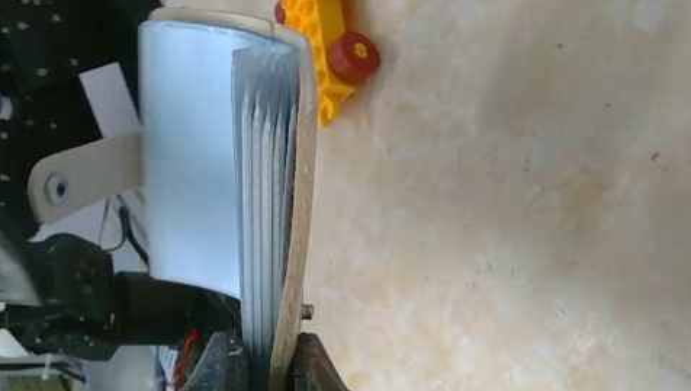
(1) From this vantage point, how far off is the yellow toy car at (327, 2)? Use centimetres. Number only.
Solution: 38.1
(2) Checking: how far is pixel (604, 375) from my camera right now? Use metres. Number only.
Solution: 0.236
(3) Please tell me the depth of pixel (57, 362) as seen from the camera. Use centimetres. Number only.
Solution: 81.6
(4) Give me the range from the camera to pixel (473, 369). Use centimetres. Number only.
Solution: 28.5
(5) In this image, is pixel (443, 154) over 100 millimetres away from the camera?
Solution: Yes.
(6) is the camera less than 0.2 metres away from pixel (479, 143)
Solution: No.
